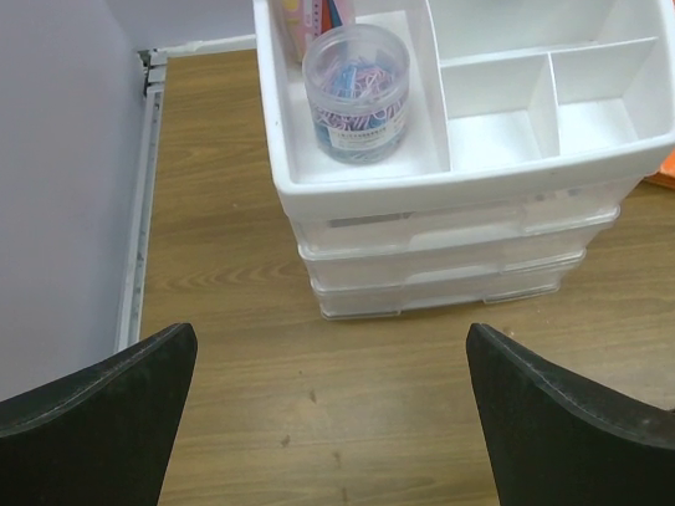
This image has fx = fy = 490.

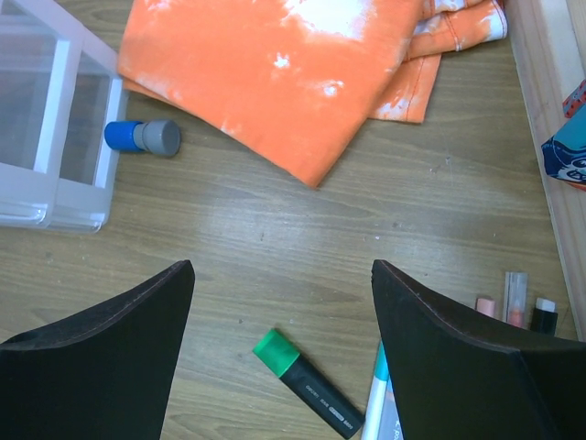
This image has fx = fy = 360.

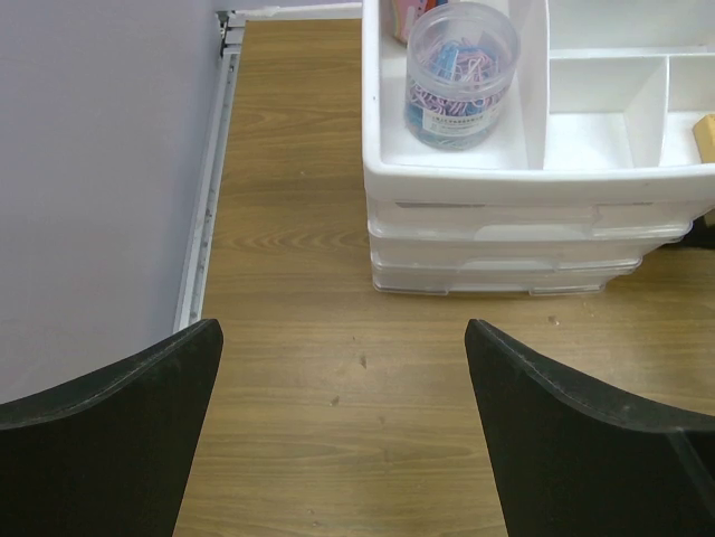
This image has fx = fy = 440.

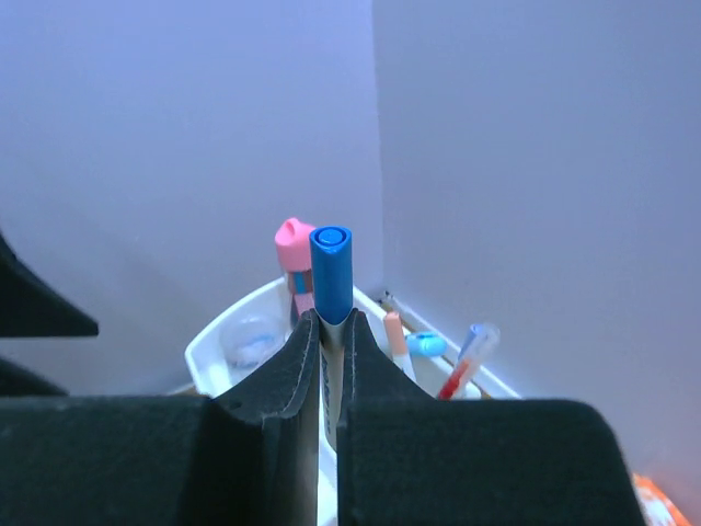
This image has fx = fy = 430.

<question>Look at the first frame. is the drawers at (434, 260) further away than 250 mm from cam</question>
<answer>yep</answer>
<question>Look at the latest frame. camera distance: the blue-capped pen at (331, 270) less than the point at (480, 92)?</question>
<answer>yep</answer>
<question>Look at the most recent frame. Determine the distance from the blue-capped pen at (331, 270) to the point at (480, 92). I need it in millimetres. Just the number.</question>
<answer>475</answer>
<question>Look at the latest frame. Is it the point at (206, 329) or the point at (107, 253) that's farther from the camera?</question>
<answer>point at (107, 253)</answer>
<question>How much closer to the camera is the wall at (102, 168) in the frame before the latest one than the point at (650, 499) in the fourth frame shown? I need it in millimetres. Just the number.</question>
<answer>77</answer>
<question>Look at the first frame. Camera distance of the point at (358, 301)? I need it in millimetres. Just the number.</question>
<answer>439</answer>
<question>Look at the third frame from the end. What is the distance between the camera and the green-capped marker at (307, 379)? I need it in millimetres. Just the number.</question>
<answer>290</answer>
